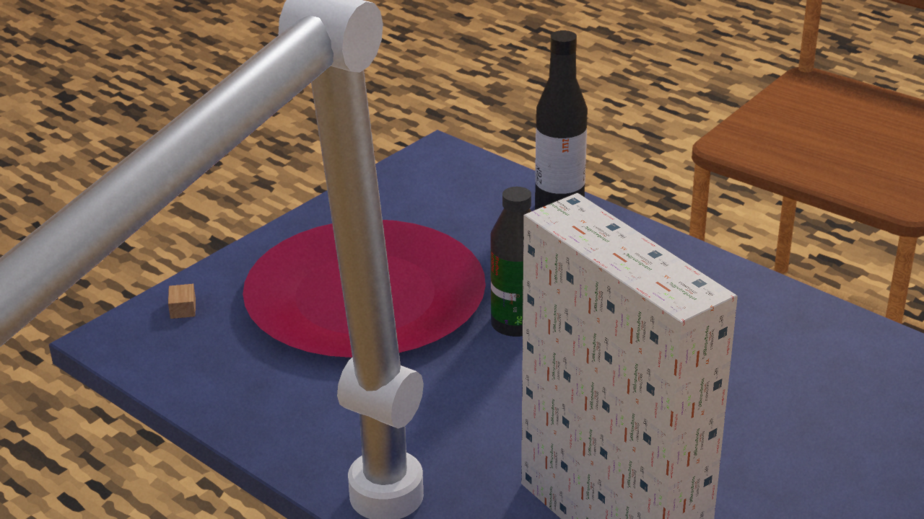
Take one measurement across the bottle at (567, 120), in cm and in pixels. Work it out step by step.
Actual size ≈ 5.8 cm
Edge pixels: (536, 120), (586, 120)
Size in pixels = 586 - 536 = 50 px
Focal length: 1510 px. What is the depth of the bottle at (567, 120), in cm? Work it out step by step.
Depth = focal length × actual size / size in pixels = 1510 × 5.8 / 50 = 175.2 cm
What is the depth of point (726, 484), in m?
1.429
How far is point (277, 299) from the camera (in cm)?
167.6
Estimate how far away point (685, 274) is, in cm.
118.7
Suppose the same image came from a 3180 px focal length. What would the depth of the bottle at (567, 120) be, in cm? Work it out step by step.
Depth = focal length × actual size / size in pixels = 3180 × 5.8 / 50 = 368.9 cm
